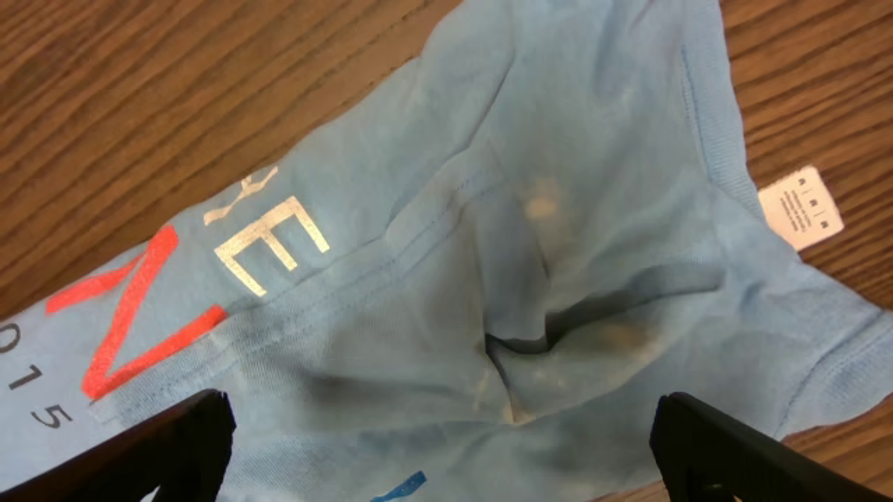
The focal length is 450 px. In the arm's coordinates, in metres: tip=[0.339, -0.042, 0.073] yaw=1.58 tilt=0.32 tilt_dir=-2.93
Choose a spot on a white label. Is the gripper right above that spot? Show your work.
White label: pixel (801, 211)
Where the gripper would land: (454, 331)
Gap right in the image ≈ 0.124 m
Gap up in the image ≈ 0.042 m
Image right, in the arm's axes = (cos(yaw), sin(yaw)) = (cos(1.58), sin(1.58)) = (-0.009, 1.000)
Image up, in the arm's axes = (-sin(yaw), cos(yaw)) = (-1.000, -0.009)
Move = gap right * image right + gap up * image up = 0.124 * (-0.009, 1.000) + 0.042 * (-1.000, -0.009) = (-0.043, 0.124) m
New position = tip + move = (0.339, -0.042) + (-0.043, 0.124) = (0.296, 0.082) m
Length of the move = sqrt((-0.043)^2 + 0.124^2) = 0.131 m
Lined up (within 0.02 m)? 0.131 >= 0.02, so no
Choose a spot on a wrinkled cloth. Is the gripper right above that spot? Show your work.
Wrinkled cloth: pixel (550, 276)
Where the gripper would land: (454, 331)
Gap right in the image ≈ 0.033 m
Gap up in the image ≈ 0.018 m
Image right, in the arm's axes = (cos(yaw), sin(yaw)) = (cos(1.58), sin(1.58)) = (-0.009, 1.000)
Image up, in the arm's axes = (-sin(yaw), cos(yaw)) = (-1.000, -0.009)
Move = gap right * image right + gap up * image up = 0.033 * (-0.009, 1.000) + 0.018 * (-1.000, -0.009) = (-0.018, 0.033) m
New position = tip + move = (0.339, -0.042) + (-0.018, 0.033) = (0.321, -0.009) m
Length of the move = sqrt((-0.018)^2 + 0.033^2) = 0.038 m
Lined up (within 0.02 m)? 0.038 >= 0.02, so no
